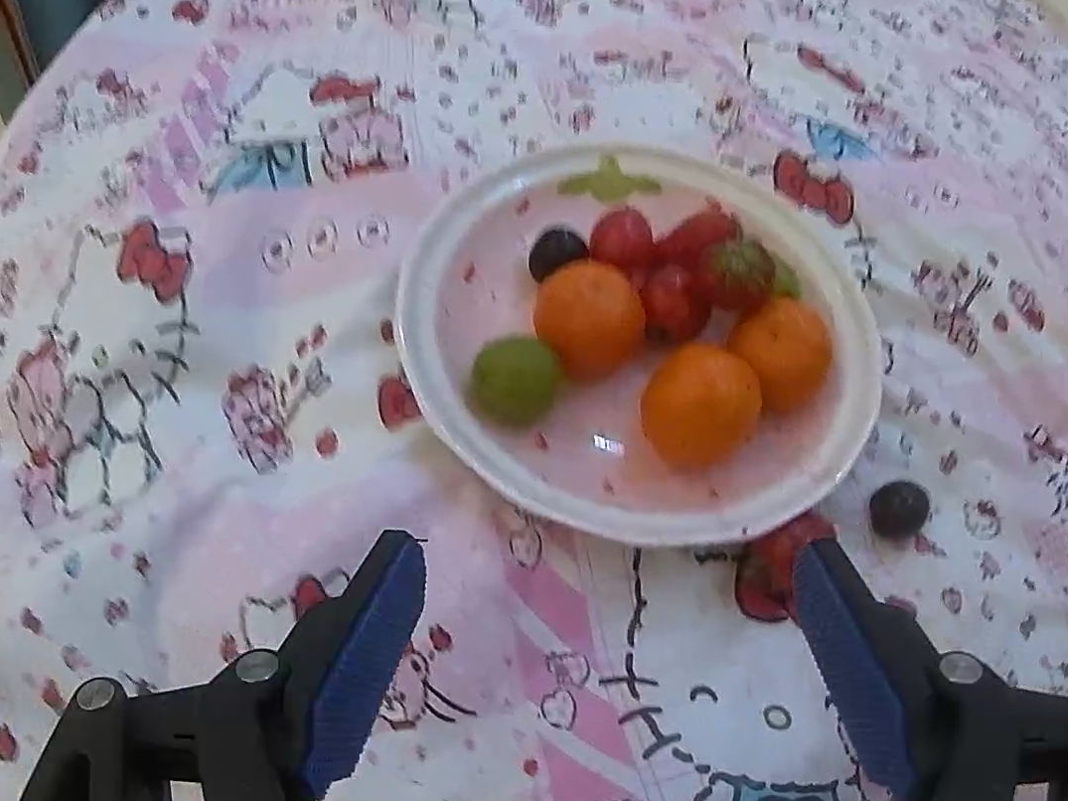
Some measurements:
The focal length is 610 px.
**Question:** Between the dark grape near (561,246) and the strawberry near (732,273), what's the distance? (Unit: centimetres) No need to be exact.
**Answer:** about 7 cm

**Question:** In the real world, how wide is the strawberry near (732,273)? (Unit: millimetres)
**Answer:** about 31 mm

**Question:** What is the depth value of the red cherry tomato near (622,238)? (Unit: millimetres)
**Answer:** about 258 mm

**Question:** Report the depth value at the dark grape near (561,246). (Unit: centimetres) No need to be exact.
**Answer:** about 25 cm

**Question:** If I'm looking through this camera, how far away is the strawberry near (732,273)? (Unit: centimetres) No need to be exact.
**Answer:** about 23 cm

